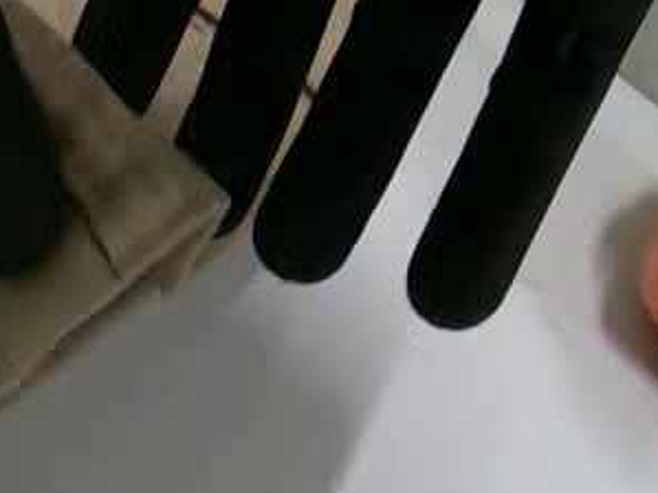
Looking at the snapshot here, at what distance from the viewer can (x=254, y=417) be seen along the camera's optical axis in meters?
0.173

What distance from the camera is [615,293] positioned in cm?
32.8

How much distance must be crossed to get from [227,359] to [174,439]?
2.8cm

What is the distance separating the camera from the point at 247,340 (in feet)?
0.621

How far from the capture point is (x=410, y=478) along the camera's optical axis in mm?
188

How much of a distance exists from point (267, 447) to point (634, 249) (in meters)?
0.247

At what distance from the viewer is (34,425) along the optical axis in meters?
0.139

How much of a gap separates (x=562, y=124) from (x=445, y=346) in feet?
0.379

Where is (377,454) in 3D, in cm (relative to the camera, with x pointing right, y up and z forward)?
(1.0, -4.5, 18.7)

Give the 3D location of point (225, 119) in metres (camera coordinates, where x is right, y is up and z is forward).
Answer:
(-0.018, 0.021, 0.147)

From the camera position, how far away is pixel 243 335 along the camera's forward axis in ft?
0.622

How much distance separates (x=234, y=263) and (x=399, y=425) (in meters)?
0.054

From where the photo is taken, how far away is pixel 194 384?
0.170m

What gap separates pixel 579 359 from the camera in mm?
274

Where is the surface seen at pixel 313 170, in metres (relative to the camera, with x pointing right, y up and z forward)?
(-0.003, 0.012, 0.139)

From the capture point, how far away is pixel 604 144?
47.1 cm

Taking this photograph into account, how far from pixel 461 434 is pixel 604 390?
7.6 centimetres

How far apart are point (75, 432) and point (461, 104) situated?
0.899 feet
